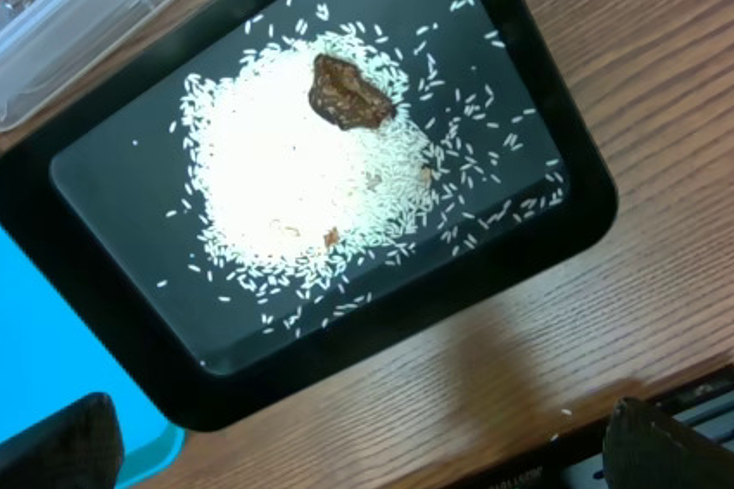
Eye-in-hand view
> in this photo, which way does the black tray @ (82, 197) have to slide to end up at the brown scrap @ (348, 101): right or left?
right
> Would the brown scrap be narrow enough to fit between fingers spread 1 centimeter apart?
no
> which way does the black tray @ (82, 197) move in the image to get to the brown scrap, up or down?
up
